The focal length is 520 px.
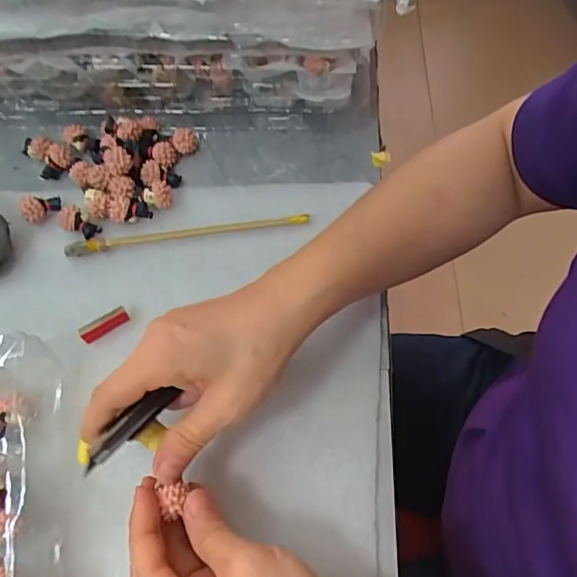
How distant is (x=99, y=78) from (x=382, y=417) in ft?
1.17

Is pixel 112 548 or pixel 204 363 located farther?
pixel 112 548

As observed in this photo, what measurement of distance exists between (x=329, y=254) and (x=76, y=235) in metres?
0.21

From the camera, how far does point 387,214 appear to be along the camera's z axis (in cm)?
30.6

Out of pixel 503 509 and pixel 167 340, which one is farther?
pixel 503 509

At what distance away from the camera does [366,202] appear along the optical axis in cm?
32.0

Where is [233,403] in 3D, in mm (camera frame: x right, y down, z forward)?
(-28, 58, 262)

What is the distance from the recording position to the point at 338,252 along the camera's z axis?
296mm

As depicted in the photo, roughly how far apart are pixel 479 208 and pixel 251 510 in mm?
238

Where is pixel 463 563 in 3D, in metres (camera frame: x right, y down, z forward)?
(0.132, 0.208, 0.391)

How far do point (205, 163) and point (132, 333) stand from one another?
0.17 meters

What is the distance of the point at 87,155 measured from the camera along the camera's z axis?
0.45 meters

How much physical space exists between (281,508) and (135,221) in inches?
9.38

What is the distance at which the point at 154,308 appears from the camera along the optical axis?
373 millimetres

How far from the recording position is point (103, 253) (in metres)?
0.39

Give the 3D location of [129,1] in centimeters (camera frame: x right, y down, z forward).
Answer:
(-11.5, -20.7, 37.3)

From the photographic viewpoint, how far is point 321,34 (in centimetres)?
38.8

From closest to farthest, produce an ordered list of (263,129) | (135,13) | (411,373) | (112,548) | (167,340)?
(167,340) → (112,548) → (135,13) → (263,129) → (411,373)

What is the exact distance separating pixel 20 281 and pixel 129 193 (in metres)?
0.10

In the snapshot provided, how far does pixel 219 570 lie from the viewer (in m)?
0.24

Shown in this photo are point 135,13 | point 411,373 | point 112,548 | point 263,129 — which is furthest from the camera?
point 411,373

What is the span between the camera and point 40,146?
0.44m

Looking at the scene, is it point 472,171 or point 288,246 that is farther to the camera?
point 288,246
